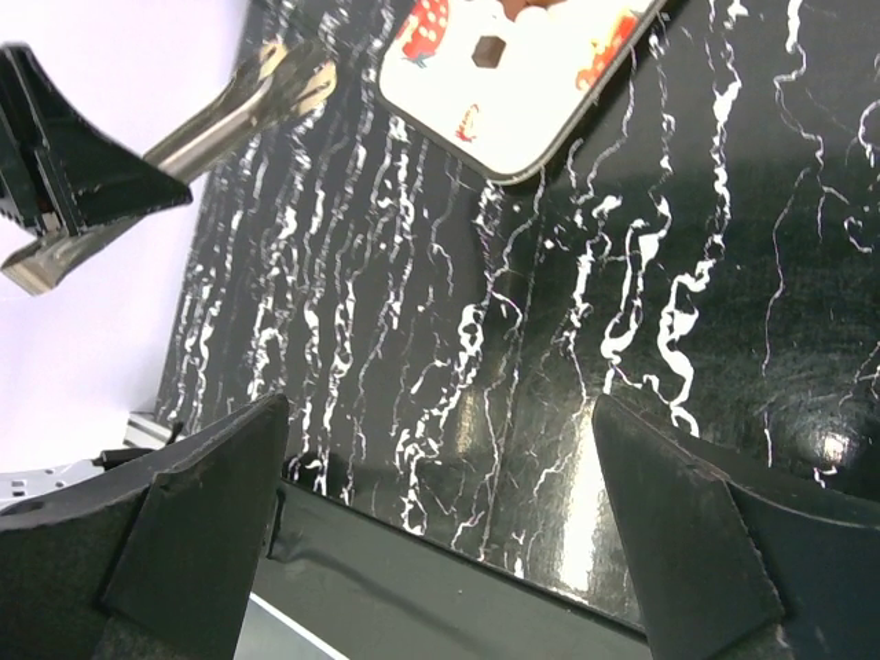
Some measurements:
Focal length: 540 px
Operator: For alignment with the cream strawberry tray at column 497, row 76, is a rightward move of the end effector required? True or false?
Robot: true
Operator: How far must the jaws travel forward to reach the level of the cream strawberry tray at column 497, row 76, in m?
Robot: 0.419
